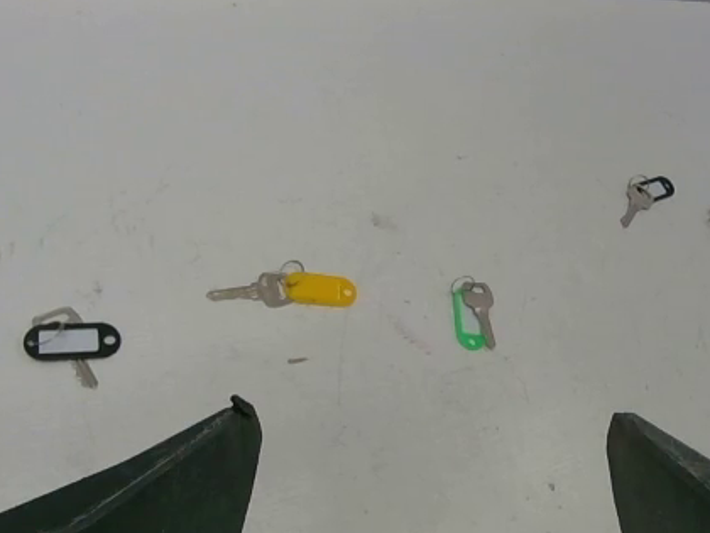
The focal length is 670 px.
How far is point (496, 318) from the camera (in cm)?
48.4
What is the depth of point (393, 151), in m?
0.52
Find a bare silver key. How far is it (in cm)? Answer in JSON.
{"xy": [475, 293], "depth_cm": 48.7}
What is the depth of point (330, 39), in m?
0.55
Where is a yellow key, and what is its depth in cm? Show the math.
Pixel: (306, 288)
Opposite edges: (282, 286), (356, 293)
Apparent size = √((356 - 282)² + (293 - 286)²) = 74 px
Actual size ≈ 4.9 cm
Depth = focal length · actual size / apparent size = 670 · 4.9 / 74 = 44.4 cm
